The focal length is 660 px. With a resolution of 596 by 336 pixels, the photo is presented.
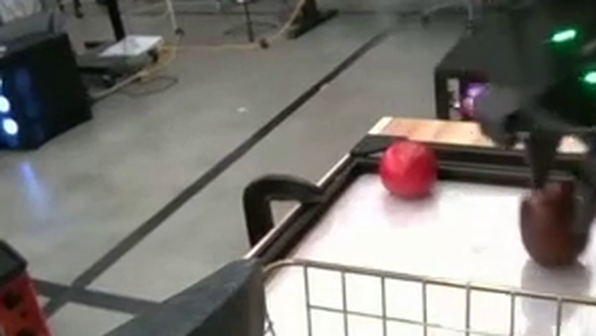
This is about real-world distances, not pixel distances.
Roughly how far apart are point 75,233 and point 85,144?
2.915ft

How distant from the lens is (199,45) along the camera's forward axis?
468.9 cm

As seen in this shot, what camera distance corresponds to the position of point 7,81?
10.624 feet

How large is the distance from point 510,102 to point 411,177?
270mm

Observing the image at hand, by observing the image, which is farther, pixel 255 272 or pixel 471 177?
pixel 471 177

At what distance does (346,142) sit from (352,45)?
1.534 m

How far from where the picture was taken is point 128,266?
228.4cm

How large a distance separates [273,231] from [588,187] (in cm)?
34.3

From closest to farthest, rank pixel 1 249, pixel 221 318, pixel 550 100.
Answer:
pixel 221 318, pixel 550 100, pixel 1 249

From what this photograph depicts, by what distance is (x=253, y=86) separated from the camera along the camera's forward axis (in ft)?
12.508

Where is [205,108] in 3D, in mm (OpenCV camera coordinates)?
(-476, -314, 3568)

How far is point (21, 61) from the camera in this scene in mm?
3247

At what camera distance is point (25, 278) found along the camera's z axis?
5.889ft

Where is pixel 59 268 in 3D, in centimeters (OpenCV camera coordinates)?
(-79.8, 34.2, 233.6)

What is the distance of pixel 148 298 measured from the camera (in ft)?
6.876

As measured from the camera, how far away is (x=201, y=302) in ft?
0.291

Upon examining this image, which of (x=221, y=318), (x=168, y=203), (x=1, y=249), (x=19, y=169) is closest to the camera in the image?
(x=221, y=318)

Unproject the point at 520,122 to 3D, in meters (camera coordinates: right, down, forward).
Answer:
(0.173, -0.035, 0.491)

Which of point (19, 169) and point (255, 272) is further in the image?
point (19, 169)

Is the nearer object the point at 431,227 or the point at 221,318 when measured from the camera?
the point at 221,318

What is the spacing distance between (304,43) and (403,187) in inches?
150.00

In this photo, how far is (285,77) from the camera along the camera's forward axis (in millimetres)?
3855

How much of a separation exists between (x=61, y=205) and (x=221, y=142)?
2.455ft
